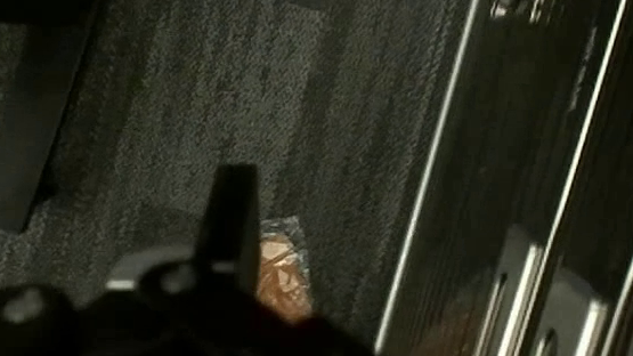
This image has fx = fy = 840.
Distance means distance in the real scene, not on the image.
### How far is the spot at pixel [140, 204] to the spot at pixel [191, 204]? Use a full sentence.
The distance separating the spot at pixel [140, 204] and the spot at pixel [191, 204] is roughly 6.5 centimetres.

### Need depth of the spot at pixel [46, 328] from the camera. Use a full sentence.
Judging by eye, the spot at pixel [46, 328] is 10.3 centimetres from the camera.

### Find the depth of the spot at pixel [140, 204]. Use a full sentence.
The distance between the lens and the spot at pixel [140, 204] is 110.1 centimetres.

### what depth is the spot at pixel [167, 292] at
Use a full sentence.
The z-distance from the camera to the spot at pixel [167, 292] is 11.1 centimetres.

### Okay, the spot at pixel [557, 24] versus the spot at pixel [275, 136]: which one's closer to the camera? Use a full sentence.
Looking at the spot at pixel [557, 24] and the spot at pixel [275, 136], the camera sits closer to the spot at pixel [557, 24].

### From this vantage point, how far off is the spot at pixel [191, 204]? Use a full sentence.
The camera sees the spot at pixel [191, 204] at a depth of 110.1 centimetres.

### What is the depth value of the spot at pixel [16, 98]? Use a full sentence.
The z-distance from the camera to the spot at pixel [16, 98] is 102.8 centimetres.

